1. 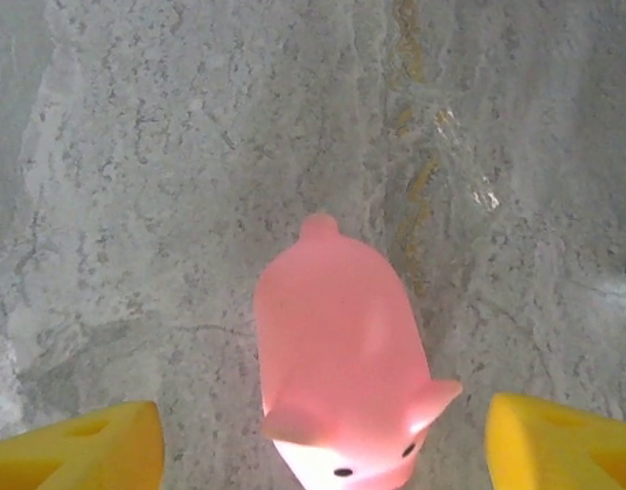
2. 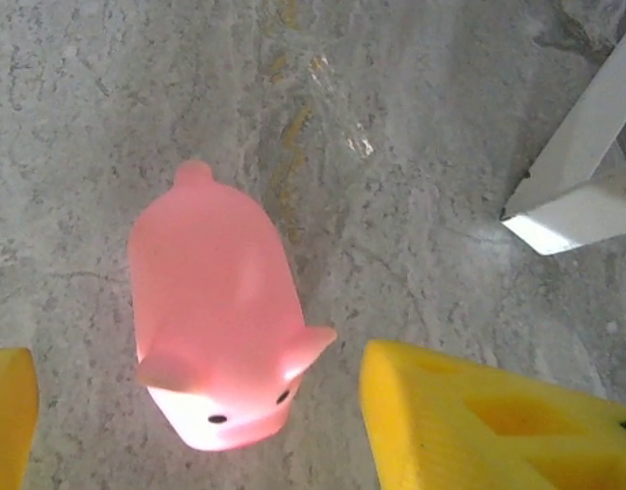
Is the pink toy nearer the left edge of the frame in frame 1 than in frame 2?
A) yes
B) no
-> B) no
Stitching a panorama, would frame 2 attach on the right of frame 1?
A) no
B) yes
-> B) yes
